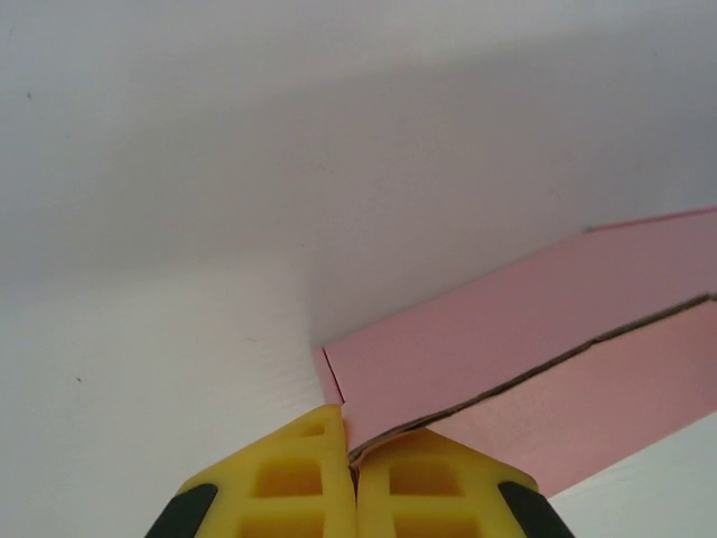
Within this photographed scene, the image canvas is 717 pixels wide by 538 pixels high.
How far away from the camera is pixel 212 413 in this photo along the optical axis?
20.1cm

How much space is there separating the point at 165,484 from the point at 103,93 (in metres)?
0.180

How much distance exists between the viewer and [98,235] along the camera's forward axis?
0.647ft

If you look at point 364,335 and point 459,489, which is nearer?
point 459,489

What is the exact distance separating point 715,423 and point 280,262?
0.233 m

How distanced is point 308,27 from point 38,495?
0.246 meters

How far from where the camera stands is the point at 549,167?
0.216 meters

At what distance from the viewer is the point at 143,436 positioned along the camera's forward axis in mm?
198

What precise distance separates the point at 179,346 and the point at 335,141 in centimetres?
11.9

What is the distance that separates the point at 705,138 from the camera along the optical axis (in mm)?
224

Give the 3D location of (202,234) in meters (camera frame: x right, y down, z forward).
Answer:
(-0.070, -0.016, 0.201)

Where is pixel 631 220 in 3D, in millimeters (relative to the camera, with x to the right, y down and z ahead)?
(137, -24, 215)

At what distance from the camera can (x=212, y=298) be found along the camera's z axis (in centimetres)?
20.1

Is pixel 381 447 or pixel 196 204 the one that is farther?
pixel 196 204

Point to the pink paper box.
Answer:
[504,336]

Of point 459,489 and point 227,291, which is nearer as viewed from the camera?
point 459,489

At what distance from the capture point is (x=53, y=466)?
0.194 metres

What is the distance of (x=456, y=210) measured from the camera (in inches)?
8.34
